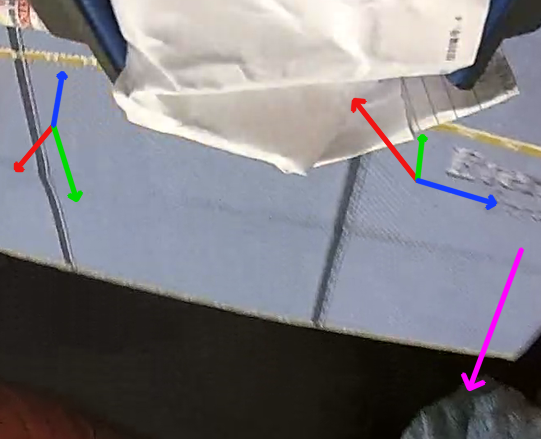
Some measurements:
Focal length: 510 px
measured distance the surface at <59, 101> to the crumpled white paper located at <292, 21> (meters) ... 0.178
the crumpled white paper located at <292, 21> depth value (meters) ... 0.085
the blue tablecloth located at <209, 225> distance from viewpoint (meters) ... 0.266
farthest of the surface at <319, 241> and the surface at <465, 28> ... surface at <319, 241>
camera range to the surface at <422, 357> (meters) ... 0.712
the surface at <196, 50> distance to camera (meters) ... 0.089
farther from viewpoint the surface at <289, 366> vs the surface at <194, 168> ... surface at <289, 366>
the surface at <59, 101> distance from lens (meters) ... 0.226
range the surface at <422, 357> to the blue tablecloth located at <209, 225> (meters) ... 0.555
